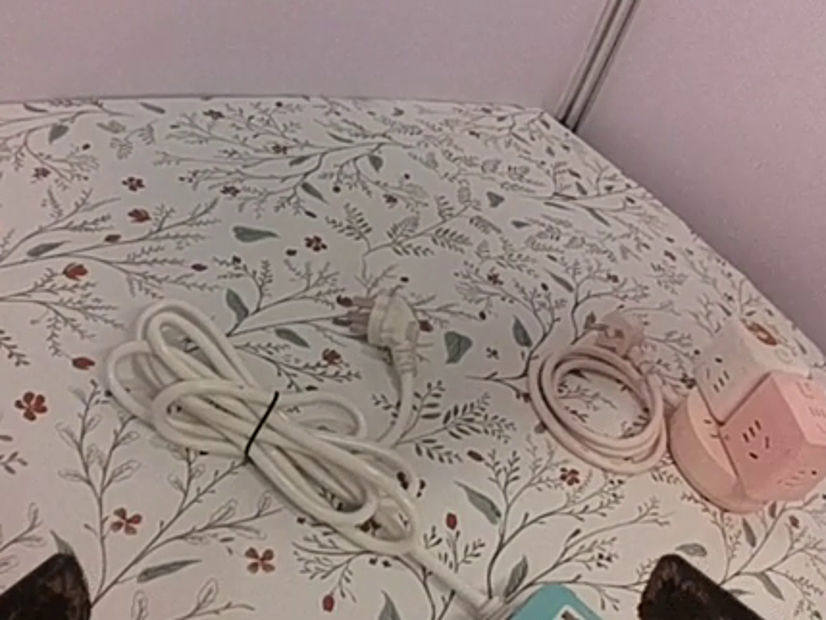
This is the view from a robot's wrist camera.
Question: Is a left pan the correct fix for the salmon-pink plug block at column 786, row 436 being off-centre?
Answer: no

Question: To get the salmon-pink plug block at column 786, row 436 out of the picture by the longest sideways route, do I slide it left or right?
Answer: left

